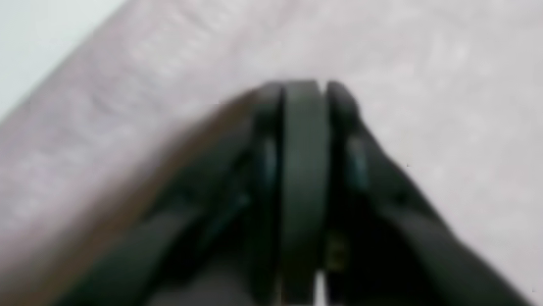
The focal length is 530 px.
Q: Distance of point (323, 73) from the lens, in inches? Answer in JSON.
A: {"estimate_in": 4.7}
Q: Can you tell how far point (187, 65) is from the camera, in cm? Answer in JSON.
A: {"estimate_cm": 11.6}
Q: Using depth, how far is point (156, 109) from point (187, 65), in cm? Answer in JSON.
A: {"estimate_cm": 1.2}
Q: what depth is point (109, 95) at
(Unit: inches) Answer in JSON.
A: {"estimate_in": 4.4}
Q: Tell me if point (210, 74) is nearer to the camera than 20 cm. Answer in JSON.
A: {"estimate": true}
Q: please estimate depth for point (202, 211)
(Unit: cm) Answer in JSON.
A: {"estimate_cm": 8.1}
